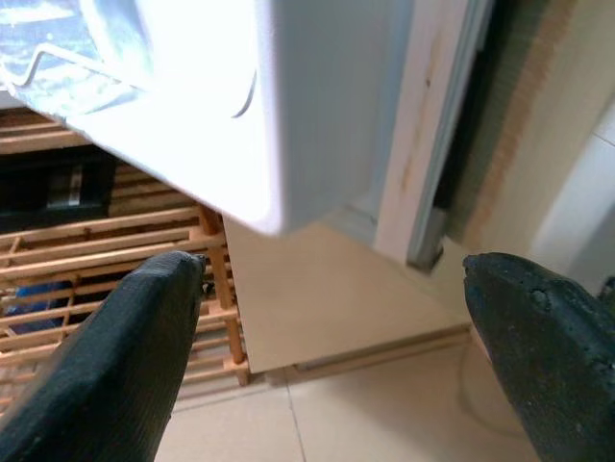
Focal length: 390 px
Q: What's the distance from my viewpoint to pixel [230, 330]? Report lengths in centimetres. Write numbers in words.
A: seventy-three centimetres
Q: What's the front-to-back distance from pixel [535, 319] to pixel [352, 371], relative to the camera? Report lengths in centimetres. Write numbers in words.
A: eighty centimetres
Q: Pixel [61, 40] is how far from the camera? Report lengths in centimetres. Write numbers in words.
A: thirty centimetres
